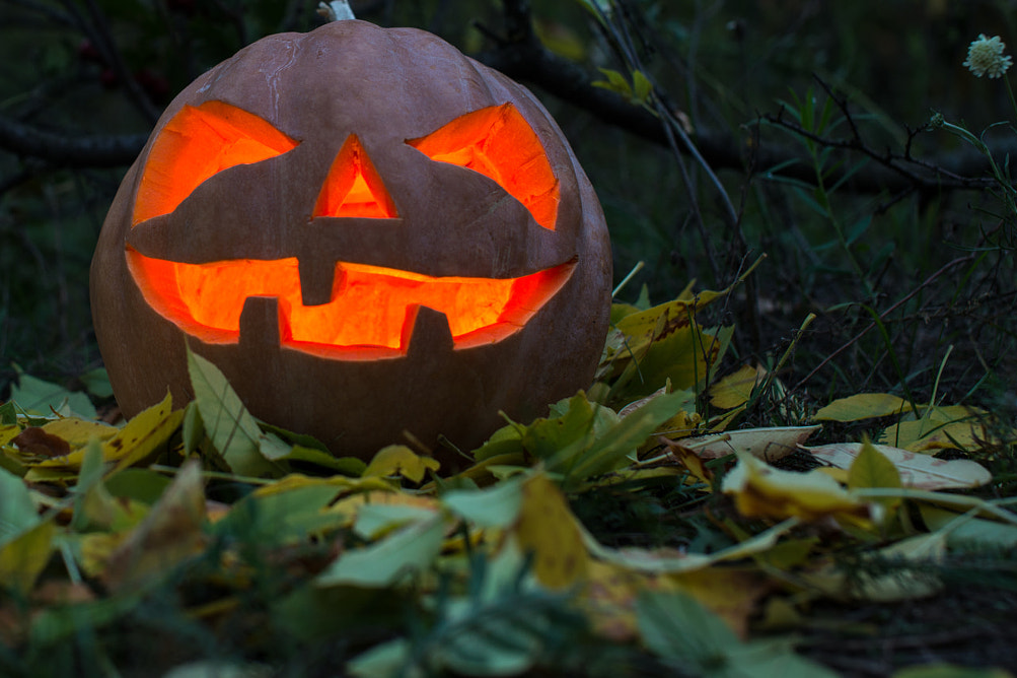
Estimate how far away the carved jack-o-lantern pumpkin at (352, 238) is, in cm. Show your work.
Endpoints: (97, 241), (610, 241)
True span ~ 24.0 cm
Span in the image = 610 - 97 = 513 px
Focal length ~ 1800 px
Distance from the camera = focal length * true span / span in the image = 1800 * 24.0 / 513 = 84.2 cm
